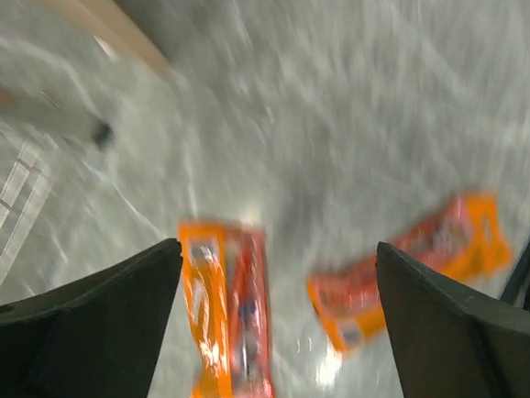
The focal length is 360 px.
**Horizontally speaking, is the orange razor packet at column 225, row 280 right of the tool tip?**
no

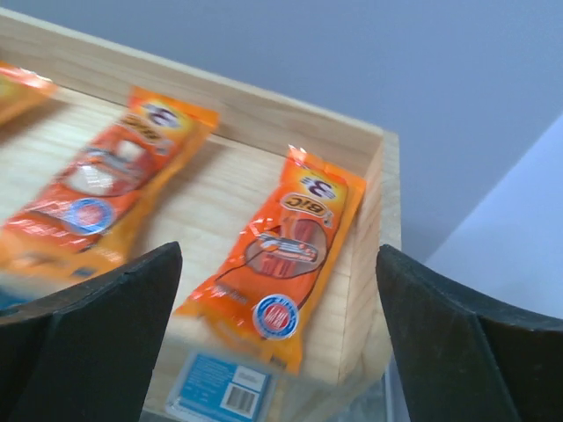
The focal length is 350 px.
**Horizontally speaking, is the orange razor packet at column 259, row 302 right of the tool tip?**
no

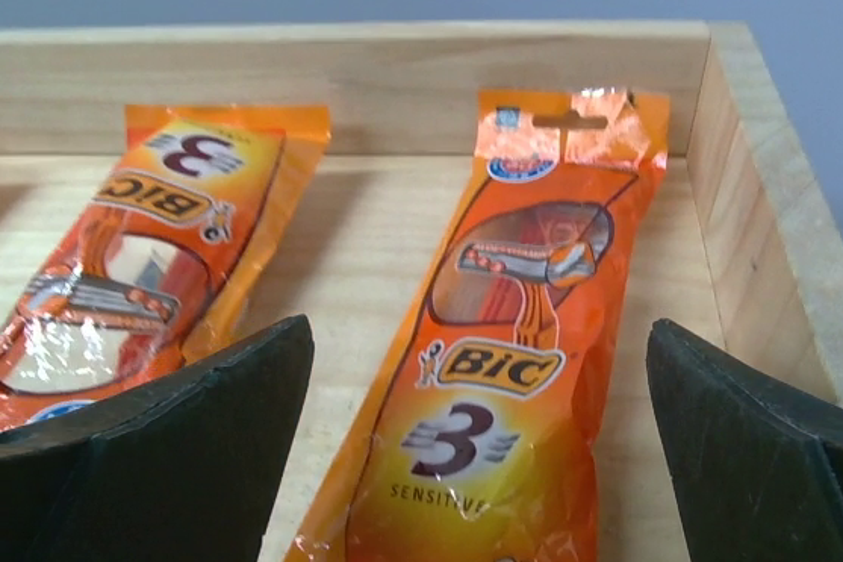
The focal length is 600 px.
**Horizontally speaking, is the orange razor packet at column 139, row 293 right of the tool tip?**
no

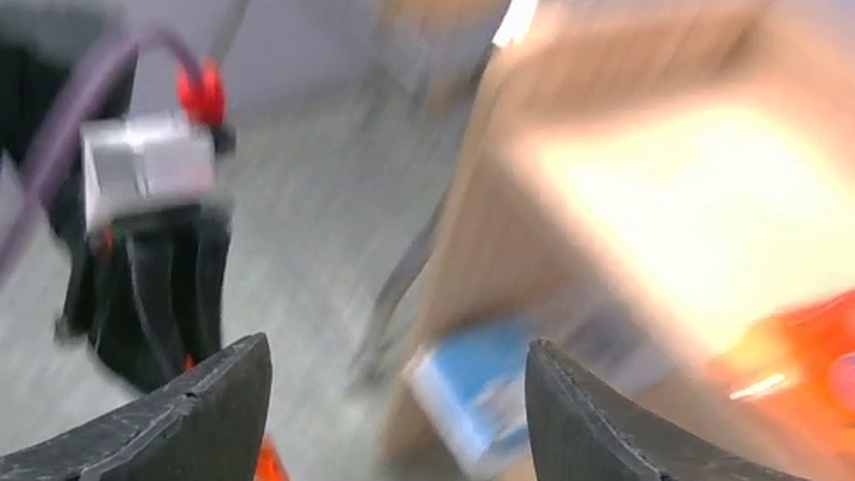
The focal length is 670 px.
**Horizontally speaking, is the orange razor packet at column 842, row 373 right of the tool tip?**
yes

